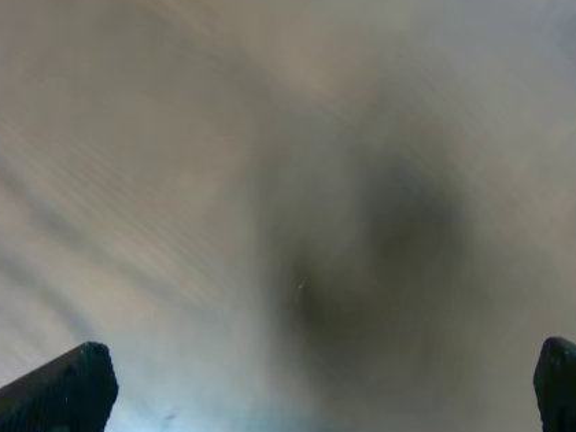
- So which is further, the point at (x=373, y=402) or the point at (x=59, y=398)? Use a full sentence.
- For the point at (x=373, y=402) versus the point at (x=59, y=398), the deeper object is the point at (x=373, y=402).
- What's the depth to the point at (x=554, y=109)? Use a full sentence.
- The depth of the point at (x=554, y=109) is 405 millimeters.
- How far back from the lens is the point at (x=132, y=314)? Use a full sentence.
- The point at (x=132, y=314) appears at a camera distance of 305 millimeters.
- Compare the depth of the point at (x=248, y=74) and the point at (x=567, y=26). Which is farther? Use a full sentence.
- Depth comparison of the point at (x=248, y=74) and the point at (x=567, y=26): the farther is the point at (x=567, y=26).
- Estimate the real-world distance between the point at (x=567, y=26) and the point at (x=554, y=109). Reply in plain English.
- Straight-line distance, the point at (x=567, y=26) to the point at (x=554, y=109): 118 millimeters.
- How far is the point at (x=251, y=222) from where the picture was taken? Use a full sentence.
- The z-distance from the camera to the point at (x=251, y=222) is 337 millimeters.
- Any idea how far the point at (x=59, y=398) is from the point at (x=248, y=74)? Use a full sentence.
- The estimated distance from the point at (x=248, y=74) to the point at (x=59, y=398) is 344 millimeters.
